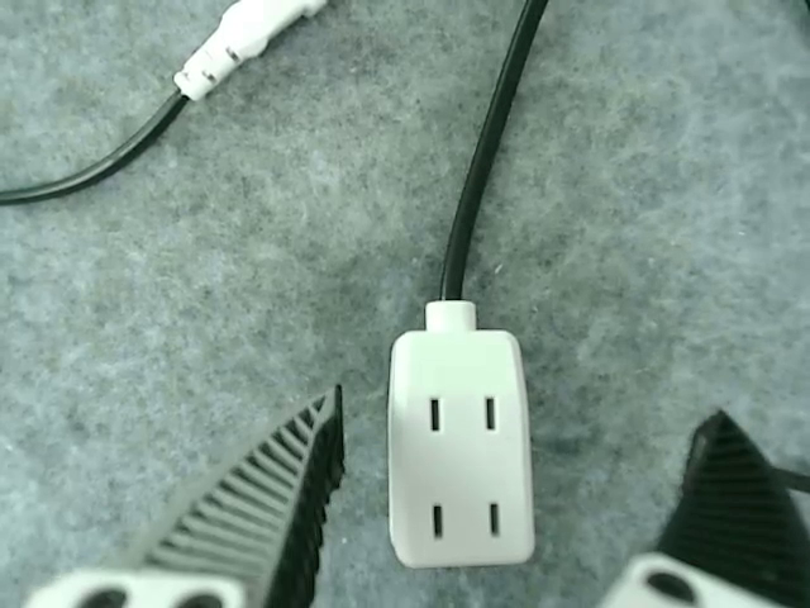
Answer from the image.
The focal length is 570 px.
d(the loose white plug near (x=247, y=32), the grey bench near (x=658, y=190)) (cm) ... 9.3
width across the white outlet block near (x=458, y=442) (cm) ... 2.7
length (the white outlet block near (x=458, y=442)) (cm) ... 5.0
